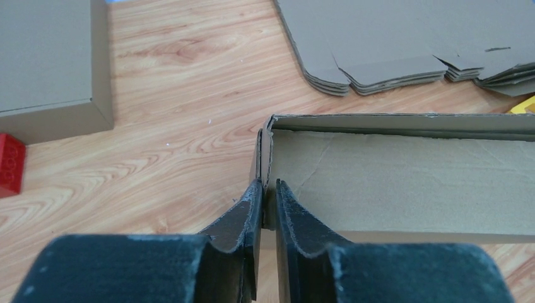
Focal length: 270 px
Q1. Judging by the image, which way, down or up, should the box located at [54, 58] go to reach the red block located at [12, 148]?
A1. Down

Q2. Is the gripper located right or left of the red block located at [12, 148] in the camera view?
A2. Right

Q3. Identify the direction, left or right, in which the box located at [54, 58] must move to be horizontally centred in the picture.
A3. Right

